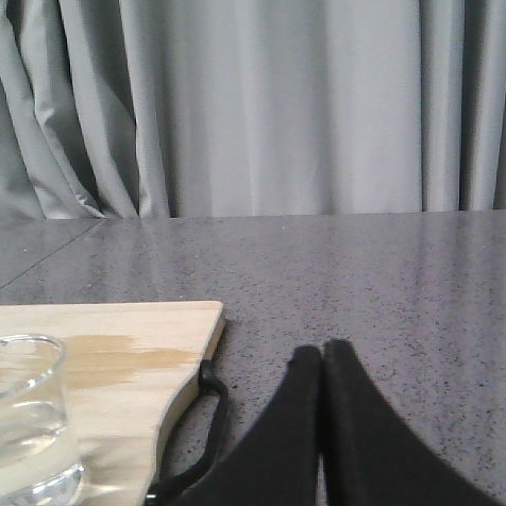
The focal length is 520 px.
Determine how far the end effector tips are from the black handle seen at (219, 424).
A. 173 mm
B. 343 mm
A.
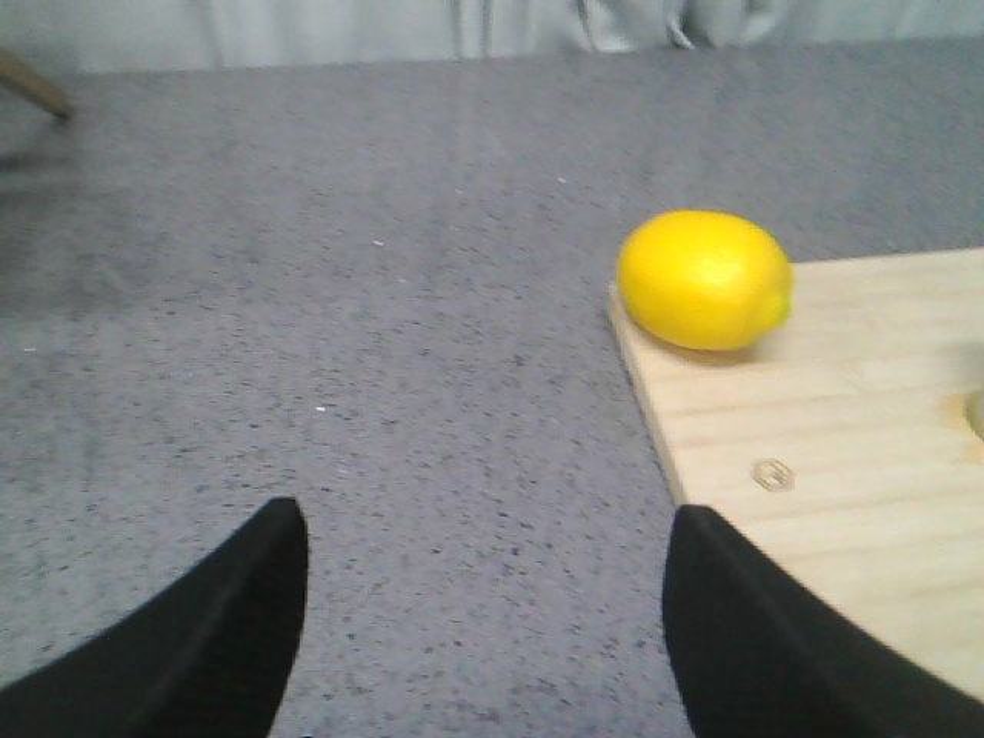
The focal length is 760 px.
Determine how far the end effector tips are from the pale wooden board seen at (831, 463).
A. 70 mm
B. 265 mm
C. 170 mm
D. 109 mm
B.
